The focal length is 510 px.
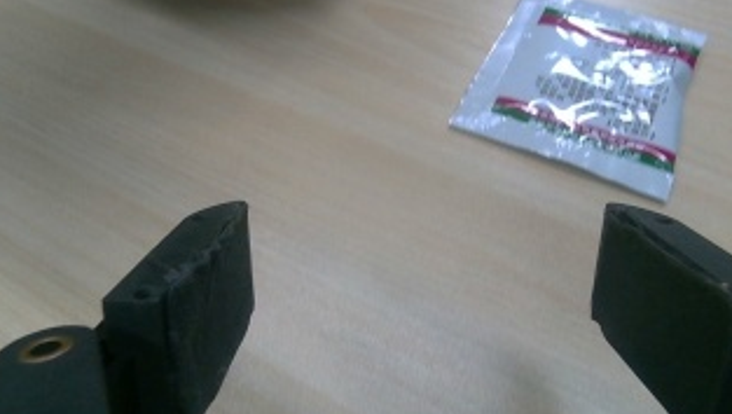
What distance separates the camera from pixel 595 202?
15.0 cm

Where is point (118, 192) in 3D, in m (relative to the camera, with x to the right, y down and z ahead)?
(-0.075, -0.004, 0.154)

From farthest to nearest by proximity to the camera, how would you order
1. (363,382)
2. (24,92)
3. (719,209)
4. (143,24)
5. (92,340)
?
1. (143,24)
2. (24,92)
3. (719,209)
4. (363,382)
5. (92,340)

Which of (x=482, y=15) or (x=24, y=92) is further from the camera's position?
(x=482, y=15)

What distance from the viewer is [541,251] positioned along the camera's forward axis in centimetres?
14.1

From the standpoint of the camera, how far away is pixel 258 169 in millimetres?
159

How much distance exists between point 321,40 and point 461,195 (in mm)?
86

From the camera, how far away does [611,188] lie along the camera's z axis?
6.03 inches

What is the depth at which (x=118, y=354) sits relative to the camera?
0.065m

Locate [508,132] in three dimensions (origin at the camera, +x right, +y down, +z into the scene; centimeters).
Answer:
(4.7, -2.5, 16.5)

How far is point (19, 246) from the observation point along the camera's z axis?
0.144m

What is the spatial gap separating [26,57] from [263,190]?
0.115 meters

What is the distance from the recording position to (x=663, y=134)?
0.536ft

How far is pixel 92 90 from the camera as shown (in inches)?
7.08

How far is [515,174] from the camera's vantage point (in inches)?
6.17

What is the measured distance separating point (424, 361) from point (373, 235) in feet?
0.125

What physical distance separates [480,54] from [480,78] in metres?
0.014

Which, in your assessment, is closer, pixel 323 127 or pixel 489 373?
pixel 489 373

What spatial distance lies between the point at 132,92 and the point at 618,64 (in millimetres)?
175

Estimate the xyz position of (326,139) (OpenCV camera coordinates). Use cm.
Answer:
(-1.3, -2.2, 16.5)

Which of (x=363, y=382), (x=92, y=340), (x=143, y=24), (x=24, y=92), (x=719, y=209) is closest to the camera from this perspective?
(x=92, y=340)

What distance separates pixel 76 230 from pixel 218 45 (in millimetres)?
86

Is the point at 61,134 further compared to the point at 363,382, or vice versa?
the point at 61,134
